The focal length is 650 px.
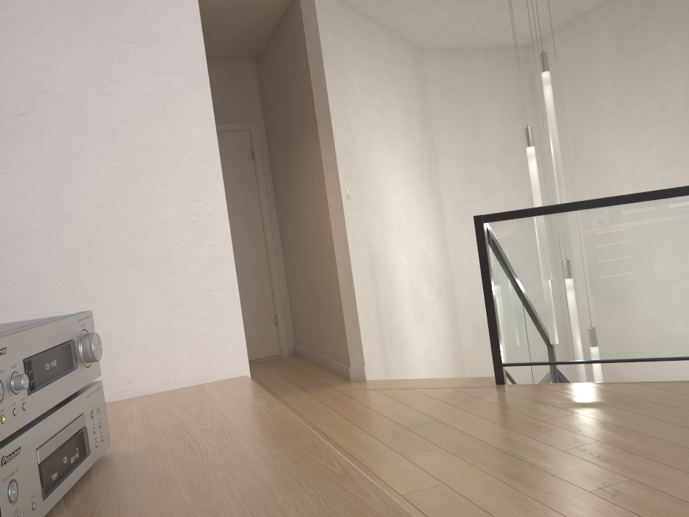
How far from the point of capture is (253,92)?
583 cm

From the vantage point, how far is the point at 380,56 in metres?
5.35

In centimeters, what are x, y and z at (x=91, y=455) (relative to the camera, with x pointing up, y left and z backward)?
(-22, 28, -72)

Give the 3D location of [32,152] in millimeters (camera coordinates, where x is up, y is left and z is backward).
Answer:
(176, 516, -1065)

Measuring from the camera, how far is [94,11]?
110cm

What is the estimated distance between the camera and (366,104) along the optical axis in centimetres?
497

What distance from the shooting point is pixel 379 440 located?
311cm

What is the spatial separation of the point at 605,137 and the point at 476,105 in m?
1.29

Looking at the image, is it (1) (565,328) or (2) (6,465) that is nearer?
(2) (6,465)

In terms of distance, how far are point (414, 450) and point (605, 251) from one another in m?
1.56

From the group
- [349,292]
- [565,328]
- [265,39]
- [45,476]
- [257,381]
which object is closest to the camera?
[45,476]

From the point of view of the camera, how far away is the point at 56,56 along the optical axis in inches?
42.4

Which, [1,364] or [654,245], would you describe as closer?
[1,364]

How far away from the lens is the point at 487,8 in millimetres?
5364

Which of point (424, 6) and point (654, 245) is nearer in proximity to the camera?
point (654, 245)

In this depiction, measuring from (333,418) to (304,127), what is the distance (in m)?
2.16

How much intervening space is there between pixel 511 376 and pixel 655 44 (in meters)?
3.08

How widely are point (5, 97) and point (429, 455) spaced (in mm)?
2276

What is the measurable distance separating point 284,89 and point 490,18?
6.53 ft

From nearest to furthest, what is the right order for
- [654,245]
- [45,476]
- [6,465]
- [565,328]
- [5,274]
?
[6,465] → [45,476] → [5,274] → [654,245] → [565,328]

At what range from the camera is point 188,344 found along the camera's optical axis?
114 centimetres

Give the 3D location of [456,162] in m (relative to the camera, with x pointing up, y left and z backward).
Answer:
(0.96, -1.11, -6.48)

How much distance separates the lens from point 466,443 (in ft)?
9.52
